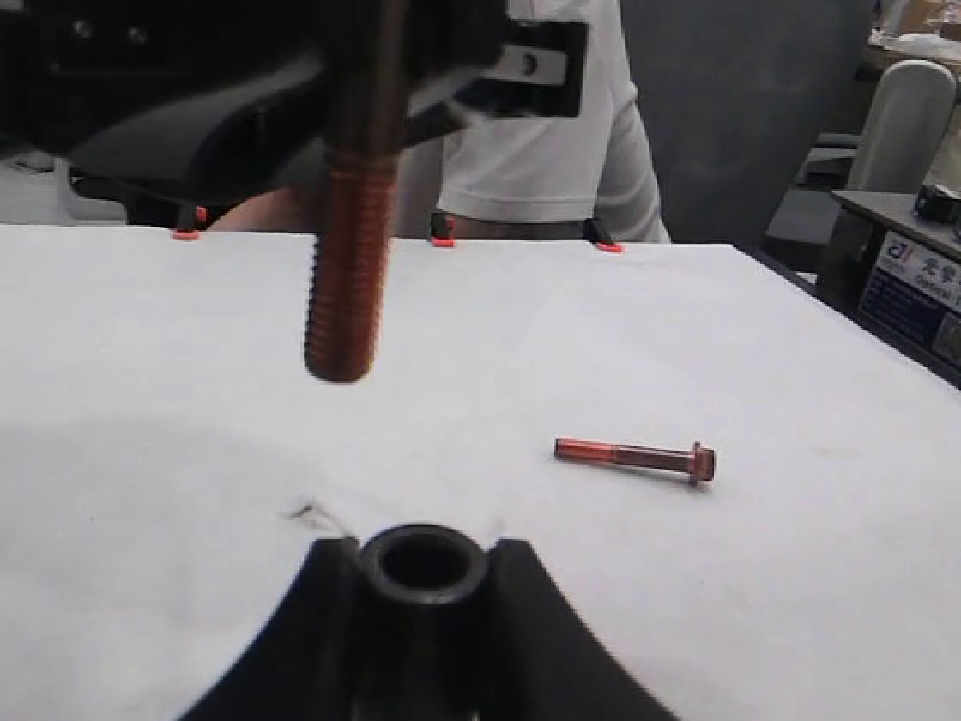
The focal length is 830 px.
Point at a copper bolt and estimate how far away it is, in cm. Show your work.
Location: (699, 462)
Opposite edges: (575, 460), (714, 462)
Span in the image = √((714 - 575)² + (462 - 460)²) = 139 px
Actual span ≈ 6.3 cm
Depth = focal length · actual span / span in the image = 830 · 6.3 / 139 = 37.6 cm
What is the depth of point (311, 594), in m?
0.10
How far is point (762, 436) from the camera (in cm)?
44.6
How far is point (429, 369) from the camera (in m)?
0.46
